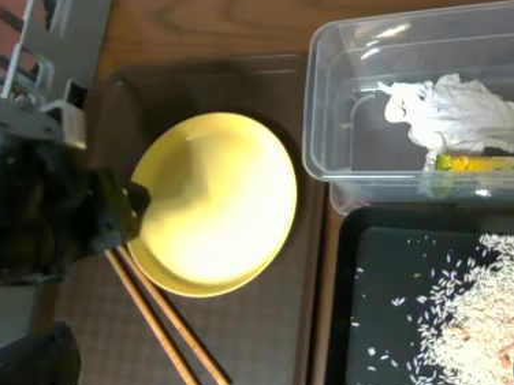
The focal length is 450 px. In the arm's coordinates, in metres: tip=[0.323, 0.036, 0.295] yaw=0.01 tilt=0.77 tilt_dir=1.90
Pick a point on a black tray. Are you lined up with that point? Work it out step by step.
Black tray: at (375, 250)
Where the gripper would land if lowered straight down: (396, 343)
Offset right in the picture ≈ -0.014 m
Offset up in the picture ≈ 0.079 m
Picture right, in the arm's axes = (cos(yaw), sin(yaw)) = (cos(0.01), sin(0.01)) = (1.000, 0.010)
Picture up, in the arm's axes = (-sin(yaw), cos(yaw)) = (-0.010, 1.000)
Move = offset right × picture right + offset up × picture up = -0.014 × (1.000, 0.010) + 0.079 × (-0.010, 1.000) = (-0.015, 0.079) m
New position = tip + move = (0.323, 0.036) + (-0.015, 0.079) = (0.308, 0.115) m
Distance to move = √((-0.015)² + 0.079²) = 0.080 m
Lined up (within 0.02 m)? 0.080 ≥ 0.02, so no
